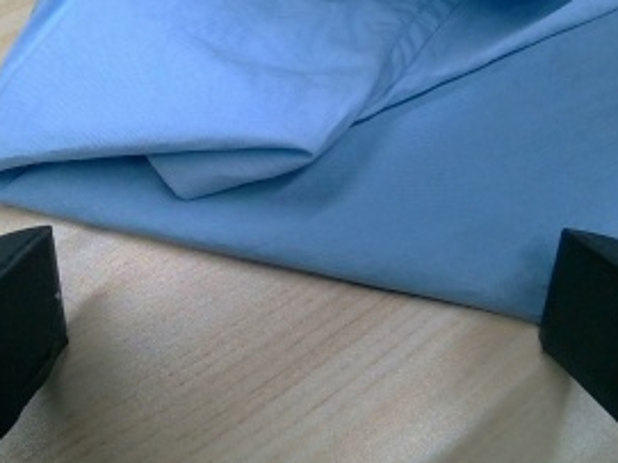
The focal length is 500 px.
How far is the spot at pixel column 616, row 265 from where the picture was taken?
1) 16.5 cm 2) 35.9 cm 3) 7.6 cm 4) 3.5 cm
3)
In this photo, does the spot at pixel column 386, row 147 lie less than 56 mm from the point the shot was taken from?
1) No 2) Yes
1)
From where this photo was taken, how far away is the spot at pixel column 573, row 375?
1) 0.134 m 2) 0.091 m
2)
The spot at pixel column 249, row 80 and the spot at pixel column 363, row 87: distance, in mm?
23 mm
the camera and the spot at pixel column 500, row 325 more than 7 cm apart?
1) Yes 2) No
1)
